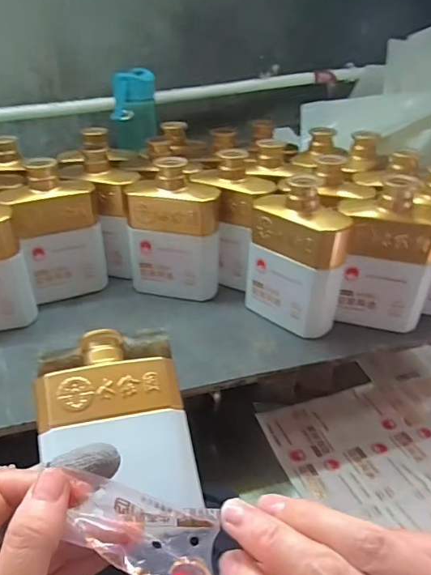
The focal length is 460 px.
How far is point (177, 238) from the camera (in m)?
0.559
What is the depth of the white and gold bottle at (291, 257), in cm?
52.0
